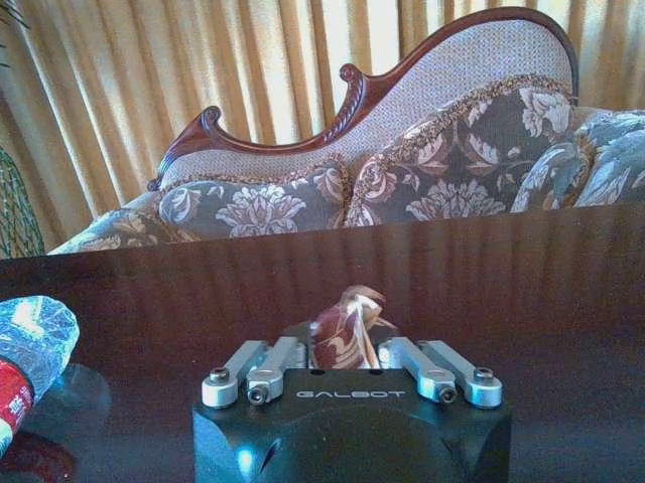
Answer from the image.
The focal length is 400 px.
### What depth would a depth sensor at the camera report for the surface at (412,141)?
1.30 metres

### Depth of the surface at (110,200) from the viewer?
2.34 metres

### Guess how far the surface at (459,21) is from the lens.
1.39 metres

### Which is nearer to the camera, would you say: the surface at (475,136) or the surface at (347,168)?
The surface at (475,136)

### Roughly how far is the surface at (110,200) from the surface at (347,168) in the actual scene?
1.62 metres

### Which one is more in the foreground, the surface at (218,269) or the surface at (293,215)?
The surface at (218,269)

